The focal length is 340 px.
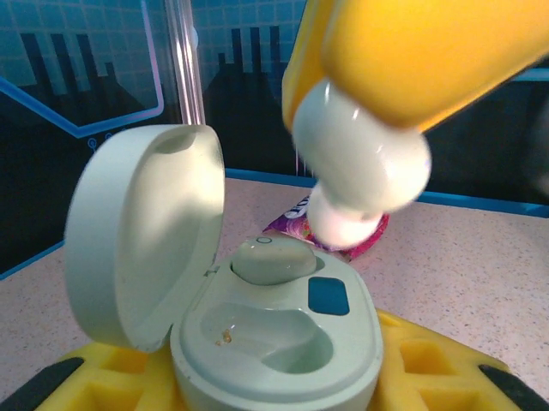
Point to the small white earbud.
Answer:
(364, 167)

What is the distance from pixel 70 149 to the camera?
21.45 inches

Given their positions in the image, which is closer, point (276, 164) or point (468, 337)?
point (468, 337)

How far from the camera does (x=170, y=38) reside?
2.308 feet

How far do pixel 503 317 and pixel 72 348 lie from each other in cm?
44.0

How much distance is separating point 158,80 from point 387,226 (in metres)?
0.543

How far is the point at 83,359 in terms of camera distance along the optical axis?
6.1 centimetres

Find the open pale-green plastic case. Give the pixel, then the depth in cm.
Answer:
[347, 338], 5.8 cm

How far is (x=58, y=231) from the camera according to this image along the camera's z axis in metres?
0.544

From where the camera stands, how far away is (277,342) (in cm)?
6.1

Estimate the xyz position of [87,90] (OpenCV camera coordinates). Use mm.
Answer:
(-315, -193, 556)

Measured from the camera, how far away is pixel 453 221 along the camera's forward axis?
1.726 ft

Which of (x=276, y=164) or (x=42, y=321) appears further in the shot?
(x=276, y=164)

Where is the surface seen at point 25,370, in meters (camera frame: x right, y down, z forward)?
(-0.234, 0.155, 0.310)

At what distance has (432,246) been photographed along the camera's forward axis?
1.530 ft

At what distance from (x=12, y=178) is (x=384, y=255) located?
0.534m

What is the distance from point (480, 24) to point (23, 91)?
594 millimetres

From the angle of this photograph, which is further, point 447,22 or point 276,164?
point 276,164

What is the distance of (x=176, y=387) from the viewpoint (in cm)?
5.6

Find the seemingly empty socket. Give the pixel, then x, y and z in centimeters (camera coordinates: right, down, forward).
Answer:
(266, 338), at (-0.2, 2.5, 6.2)
